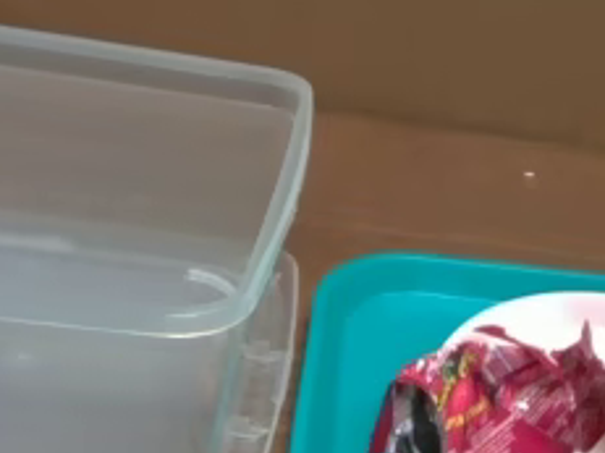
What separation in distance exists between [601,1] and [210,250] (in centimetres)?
31.7

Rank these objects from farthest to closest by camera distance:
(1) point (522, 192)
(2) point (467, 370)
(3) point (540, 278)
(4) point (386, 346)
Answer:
(1) point (522, 192), (3) point (540, 278), (4) point (386, 346), (2) point (467, 370)

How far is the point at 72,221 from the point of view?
0.43m

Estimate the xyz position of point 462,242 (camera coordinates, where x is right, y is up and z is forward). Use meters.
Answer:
(0.091, -0.009, 0.475)

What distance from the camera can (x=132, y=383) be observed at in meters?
0.25

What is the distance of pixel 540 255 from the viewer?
46.7 cm

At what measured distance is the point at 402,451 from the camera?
0.28 meters

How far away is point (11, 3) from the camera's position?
0.61m

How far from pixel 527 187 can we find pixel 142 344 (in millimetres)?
363

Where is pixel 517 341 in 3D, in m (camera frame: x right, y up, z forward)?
(0.086, -0.046, 0.334)

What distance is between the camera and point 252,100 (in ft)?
1.21

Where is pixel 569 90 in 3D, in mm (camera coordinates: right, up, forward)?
(189, 97, 582)

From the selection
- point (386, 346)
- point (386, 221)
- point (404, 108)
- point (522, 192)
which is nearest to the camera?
point (386, 346)

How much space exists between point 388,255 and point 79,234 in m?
0.15

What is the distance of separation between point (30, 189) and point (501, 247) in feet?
0.79

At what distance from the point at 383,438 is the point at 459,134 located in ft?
1.16

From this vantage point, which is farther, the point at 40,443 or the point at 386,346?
the point at 386,346

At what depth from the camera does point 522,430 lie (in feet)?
1.02

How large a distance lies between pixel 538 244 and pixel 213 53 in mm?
265

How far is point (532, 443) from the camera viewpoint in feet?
1.01

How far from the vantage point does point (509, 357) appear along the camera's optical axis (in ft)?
1.06

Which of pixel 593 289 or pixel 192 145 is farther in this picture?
pixel 593 289

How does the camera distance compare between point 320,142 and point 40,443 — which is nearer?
point 40,443
